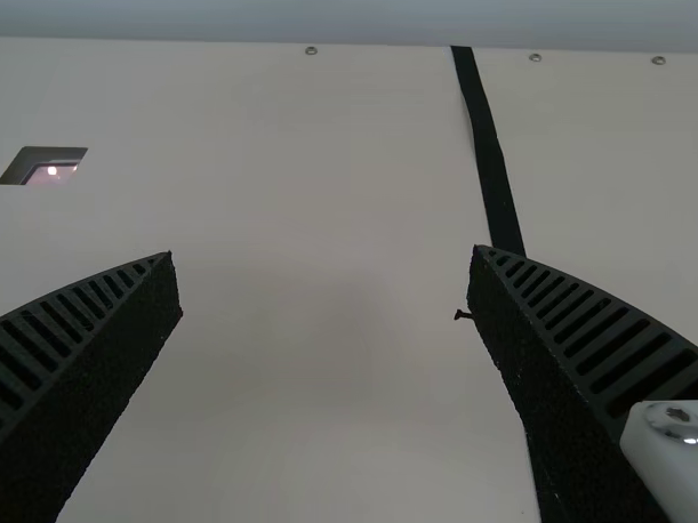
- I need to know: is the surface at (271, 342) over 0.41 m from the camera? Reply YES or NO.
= NO
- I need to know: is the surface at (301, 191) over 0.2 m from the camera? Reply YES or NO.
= YES
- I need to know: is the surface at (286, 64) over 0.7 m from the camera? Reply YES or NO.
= NO
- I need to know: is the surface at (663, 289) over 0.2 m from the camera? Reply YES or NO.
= YES
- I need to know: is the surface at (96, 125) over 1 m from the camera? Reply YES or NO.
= NO
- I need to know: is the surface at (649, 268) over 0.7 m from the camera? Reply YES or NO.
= NO
